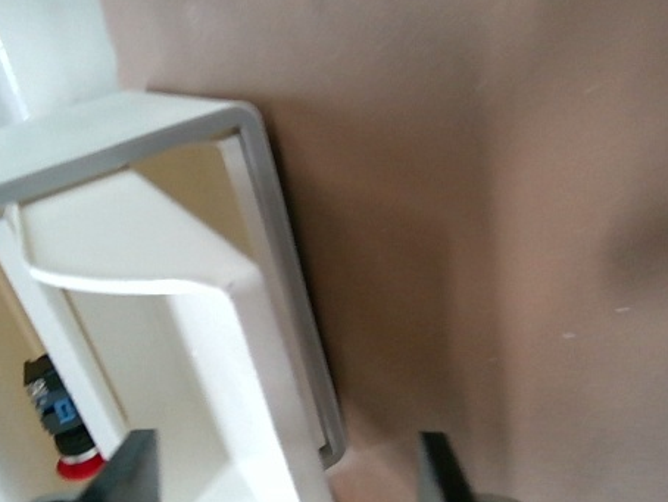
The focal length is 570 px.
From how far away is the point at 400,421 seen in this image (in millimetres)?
336

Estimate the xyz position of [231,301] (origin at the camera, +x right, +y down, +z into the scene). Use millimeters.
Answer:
(-28, 14, 154)

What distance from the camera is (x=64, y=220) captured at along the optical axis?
24.5 centimetres

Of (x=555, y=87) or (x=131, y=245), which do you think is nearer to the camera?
(x=555, y=87)

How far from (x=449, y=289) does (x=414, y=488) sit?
17.5 cm

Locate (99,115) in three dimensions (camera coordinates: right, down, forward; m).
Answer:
(-0.185, -0.107, 0.446)

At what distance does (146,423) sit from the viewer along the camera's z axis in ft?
1.253

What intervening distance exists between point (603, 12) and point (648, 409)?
112 millimetres

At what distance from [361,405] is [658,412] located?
9.47 inches

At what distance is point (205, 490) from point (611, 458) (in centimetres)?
30.5

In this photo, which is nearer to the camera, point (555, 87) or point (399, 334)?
point (555, 87)

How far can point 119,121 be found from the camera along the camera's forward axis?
38.4 centimetres

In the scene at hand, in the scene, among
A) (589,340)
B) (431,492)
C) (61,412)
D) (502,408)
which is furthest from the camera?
(61,412)

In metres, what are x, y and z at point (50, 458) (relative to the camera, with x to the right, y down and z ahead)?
(-0.179, 0.131, 0.352)

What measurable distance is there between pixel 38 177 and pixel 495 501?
27.5 cm

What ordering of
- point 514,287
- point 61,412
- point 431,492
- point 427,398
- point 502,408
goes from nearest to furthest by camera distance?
point 431,492
point 514,287
point 502,408
point 427,398
point 61,412

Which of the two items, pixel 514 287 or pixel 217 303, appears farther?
pixel 514 287

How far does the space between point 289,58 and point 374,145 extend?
3.11 inches

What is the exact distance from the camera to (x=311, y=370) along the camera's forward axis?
405mm

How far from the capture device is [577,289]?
17.7 centimetres

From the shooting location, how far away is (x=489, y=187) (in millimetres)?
196

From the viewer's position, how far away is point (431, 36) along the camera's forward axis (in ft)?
0.635

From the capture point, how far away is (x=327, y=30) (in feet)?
0.828
